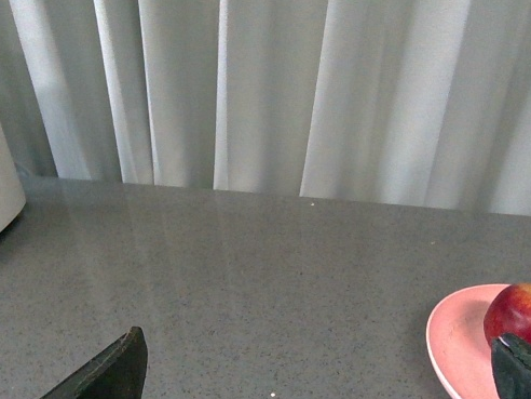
<question>need to line up on the plate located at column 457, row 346, how much each way
(Unit: cm) Tell me briefly.</question>
<answer>Just 17.5cm right and 22.7cm down.</answer>
<question>What's the sideways correction so the jaws line up with the apple? (Unit: cm) Tell me briefly.</question>
<answer>Around 22.0cm right.</answer>
<question>Give me the range from the camera to the apple. (Unit: cm) Tell me briefly.</question>
<answer>The depth is 38.6cm.</answer>
<question>At what distance from the camera does the plate appear? (Unit: cm) Tell me briefly.</question>
<answer>The plate sits about 43.3cm away.</answer>
